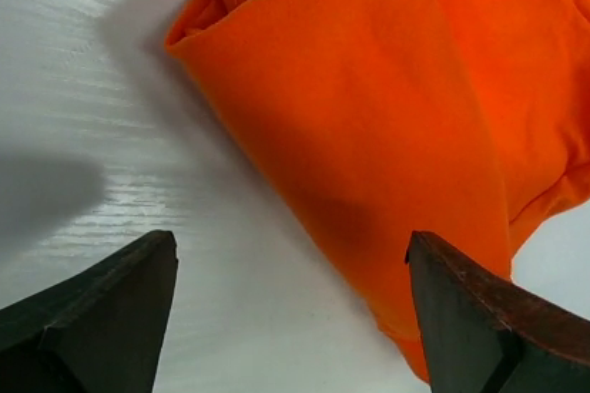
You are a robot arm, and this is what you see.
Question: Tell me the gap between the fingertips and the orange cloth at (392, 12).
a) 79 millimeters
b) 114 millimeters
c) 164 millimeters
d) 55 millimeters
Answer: a

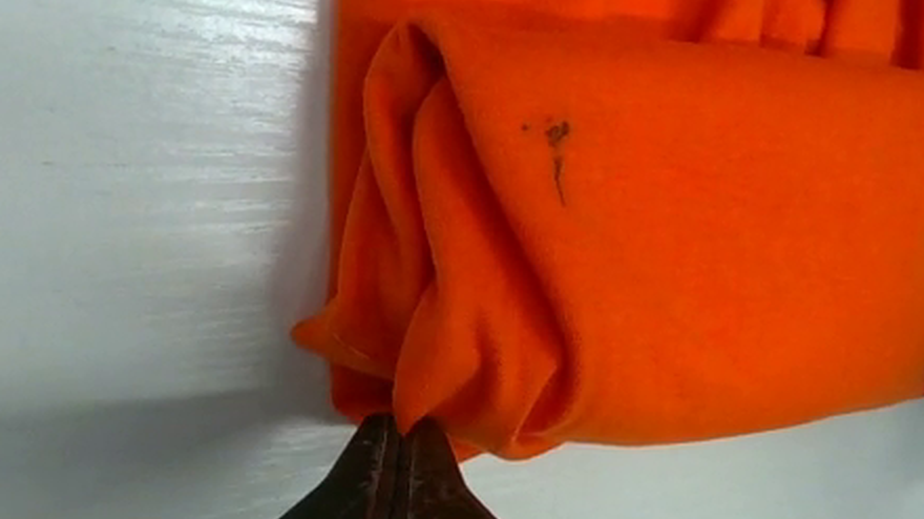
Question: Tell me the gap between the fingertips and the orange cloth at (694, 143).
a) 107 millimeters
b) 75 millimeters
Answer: b

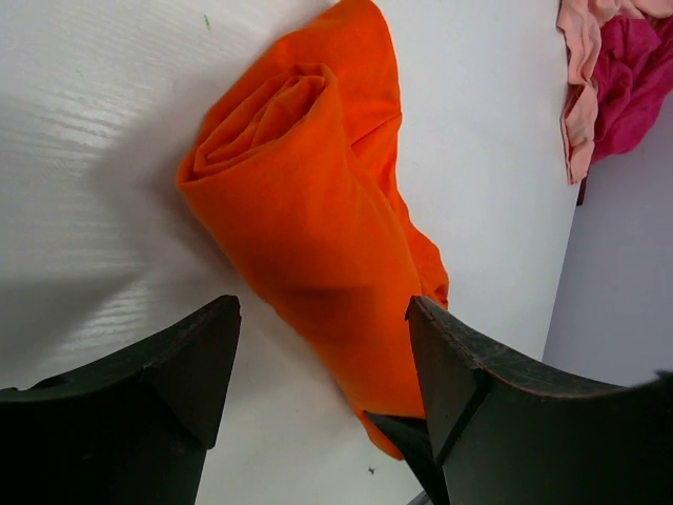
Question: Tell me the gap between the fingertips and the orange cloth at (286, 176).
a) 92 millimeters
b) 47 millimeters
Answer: b

